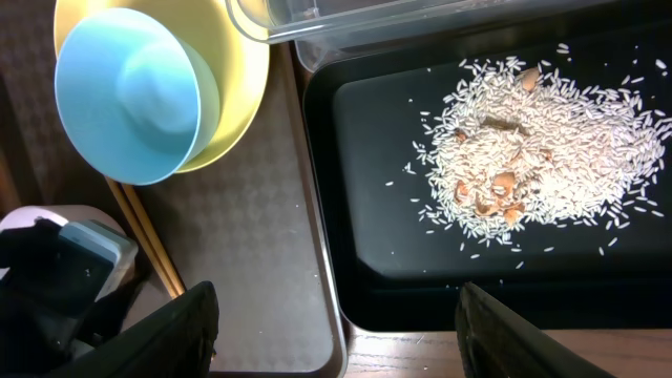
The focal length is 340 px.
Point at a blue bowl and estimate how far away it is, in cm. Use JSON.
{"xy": [139, 96], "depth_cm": 28.5}
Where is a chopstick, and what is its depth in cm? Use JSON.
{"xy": [133, 210], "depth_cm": 31.7}
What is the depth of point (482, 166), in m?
0.23
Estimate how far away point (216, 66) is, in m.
0.27
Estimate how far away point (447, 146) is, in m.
0.24
